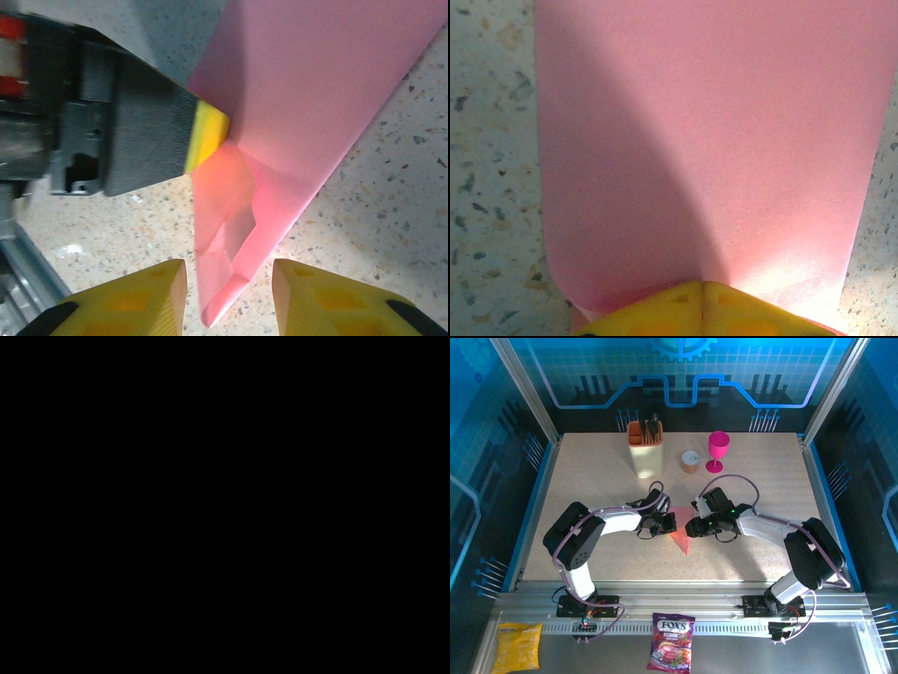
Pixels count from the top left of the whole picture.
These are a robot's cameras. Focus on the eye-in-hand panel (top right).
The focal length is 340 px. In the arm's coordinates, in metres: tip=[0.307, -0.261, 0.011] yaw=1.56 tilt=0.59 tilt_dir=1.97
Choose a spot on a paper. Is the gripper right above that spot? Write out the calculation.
Paper: pixel (706, 125)
Spot straight below the gripper: (698, 297)
Gap right in the picture ≈ 0.001 m
Gap up in the picture ≈ 0.048 m
Picture right, in the arm's axes = (cos(yaw), sin(yaw)) = (cos(1.56), sin(1.56)) = (0.011, 1.000)
Picture up, in the arm's axes = (-sin(yaw), cos(yaw)) = (-1.000, 0.011)
Move = gap right × picture right + gap up × picture up = 0.001 × (0.011, 1.000) + 0.048 × (-1.000, 0.011) = (-0.048, 0.002) m
Goal = tip + move = (0.307, -0.261) + (-0.048, 0.002) = (0.259, -0.259) m
Distance to move = √((-0.048)² + 0.002²) = 0.048 m
Lined up (within 0.02 m)? 0.048 ≥ 0.02, so no
